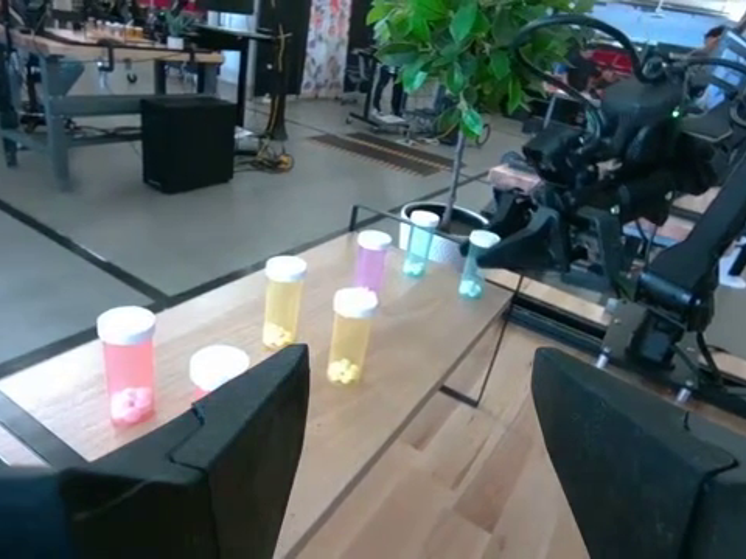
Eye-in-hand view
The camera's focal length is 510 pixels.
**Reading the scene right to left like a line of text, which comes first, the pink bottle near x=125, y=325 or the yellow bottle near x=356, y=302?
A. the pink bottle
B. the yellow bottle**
B.

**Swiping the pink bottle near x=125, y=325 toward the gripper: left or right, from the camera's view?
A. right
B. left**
A.

